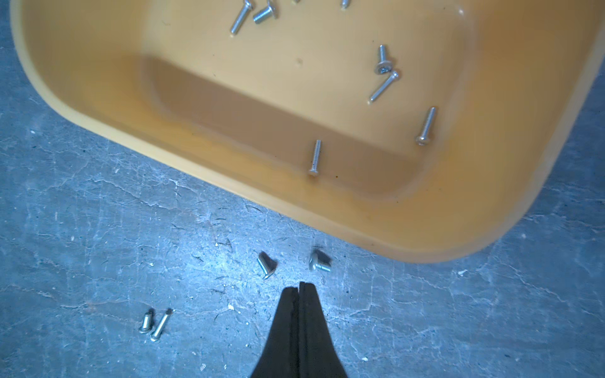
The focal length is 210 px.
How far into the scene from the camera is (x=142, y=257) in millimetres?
172

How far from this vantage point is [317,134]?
152 mm

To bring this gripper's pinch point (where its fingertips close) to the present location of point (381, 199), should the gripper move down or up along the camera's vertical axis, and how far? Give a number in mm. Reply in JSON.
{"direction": "up", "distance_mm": 40}

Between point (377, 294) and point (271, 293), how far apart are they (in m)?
0.082

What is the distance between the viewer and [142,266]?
0.172 meters

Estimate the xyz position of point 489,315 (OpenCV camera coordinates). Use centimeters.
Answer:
(14.0, 9.0, 15.5)

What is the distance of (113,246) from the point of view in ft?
0.569

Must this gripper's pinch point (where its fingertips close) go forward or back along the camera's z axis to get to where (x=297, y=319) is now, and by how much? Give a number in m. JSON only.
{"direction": "back", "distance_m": 0.017}

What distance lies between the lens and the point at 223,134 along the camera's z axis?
157 mm

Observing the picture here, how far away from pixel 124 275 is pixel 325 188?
0.582 feet

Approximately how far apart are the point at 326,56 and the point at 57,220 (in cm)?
24.8

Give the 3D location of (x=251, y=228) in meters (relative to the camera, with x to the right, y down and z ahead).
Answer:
(-0.036, 0.033, 0.164)

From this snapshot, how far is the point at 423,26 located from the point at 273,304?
0.703ft

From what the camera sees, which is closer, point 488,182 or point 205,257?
point 488,182

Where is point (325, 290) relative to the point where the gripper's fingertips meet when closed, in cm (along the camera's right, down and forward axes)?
(2.0, 2.6, 6.7)

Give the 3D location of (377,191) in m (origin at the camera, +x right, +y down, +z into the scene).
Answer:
(0.056, 0.005, 0.151)

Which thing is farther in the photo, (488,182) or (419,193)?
(419,193)

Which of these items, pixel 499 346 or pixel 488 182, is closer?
pixel 488 182

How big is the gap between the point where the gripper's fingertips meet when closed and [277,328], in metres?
0.025

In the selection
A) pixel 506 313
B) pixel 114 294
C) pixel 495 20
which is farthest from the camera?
pixel 114 294

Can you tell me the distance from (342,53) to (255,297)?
181 millimetres

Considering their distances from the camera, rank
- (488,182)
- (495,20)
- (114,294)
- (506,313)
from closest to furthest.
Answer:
1. (488,182)
2. (495,20)
3. (506,313)
4. (114,294)

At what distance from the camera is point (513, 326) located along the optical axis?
0.505 feet

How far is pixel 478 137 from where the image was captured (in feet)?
0.385

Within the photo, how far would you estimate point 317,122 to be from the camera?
0.151 m

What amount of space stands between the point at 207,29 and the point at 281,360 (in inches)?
7.33

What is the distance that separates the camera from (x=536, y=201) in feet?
0.483
